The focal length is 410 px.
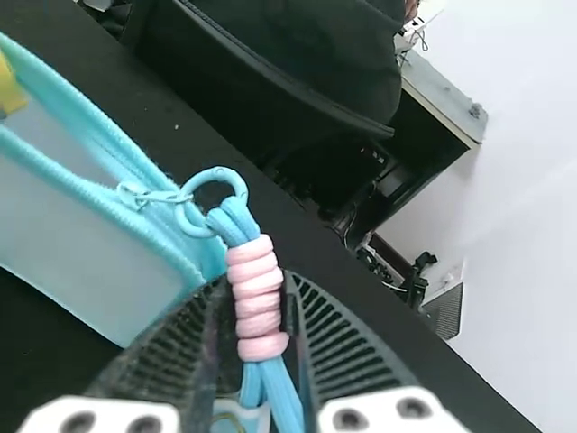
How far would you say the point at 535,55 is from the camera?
186.3 cm

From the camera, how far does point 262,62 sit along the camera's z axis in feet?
1.90

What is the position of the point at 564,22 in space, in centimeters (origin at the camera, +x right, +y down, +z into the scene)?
(122.7, -83.3, 176.9)

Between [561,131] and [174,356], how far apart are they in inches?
79.04

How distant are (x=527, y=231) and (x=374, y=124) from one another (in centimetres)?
112.4

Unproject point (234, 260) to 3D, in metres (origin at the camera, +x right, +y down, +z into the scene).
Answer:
(-0.015, 0.014, 0.121)

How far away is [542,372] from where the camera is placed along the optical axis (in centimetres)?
103.9

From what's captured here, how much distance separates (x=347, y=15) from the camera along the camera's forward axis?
59.5 centimetres

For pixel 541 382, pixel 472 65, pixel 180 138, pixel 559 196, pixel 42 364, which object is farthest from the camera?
pixel 472 65

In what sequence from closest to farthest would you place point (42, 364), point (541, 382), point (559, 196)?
point (42, 364) < point (541, 382) < point (559, 196)

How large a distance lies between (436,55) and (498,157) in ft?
2.01

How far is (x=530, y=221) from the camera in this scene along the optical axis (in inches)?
61.57

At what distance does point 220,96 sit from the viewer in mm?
619

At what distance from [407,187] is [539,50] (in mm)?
839

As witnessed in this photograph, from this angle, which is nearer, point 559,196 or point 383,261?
point 559,196

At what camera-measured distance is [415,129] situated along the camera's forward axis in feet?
6.32

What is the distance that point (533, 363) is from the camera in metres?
1.08

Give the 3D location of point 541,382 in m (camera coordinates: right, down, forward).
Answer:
(0.644, 0.426, 1.019)

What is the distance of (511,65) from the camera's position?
1.94 meters

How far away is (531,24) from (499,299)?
1.30 m

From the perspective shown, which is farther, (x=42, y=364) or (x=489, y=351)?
(x=489, y=351)

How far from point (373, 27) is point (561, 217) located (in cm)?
118.9

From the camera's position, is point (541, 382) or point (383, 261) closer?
point (541, 382)
